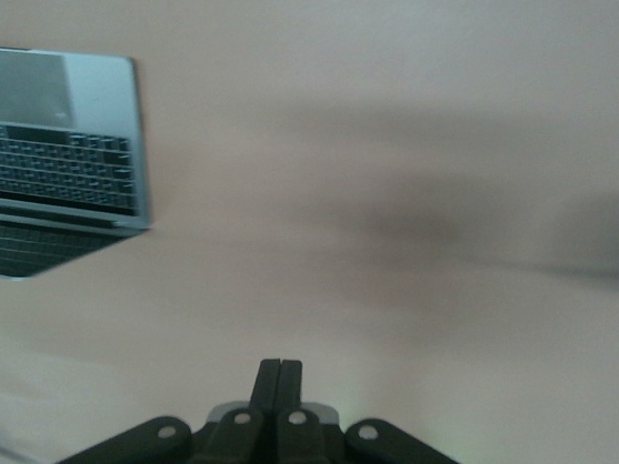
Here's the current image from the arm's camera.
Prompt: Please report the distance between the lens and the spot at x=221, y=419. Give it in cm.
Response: Roughly 12 cm

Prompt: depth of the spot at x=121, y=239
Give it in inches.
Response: Roughly 23 in

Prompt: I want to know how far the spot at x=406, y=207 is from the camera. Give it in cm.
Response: Roughly 49 cm

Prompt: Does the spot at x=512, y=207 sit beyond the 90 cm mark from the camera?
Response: No

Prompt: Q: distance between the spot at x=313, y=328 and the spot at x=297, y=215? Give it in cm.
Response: Roughly 16 cm

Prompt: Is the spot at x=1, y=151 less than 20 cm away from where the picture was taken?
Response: No

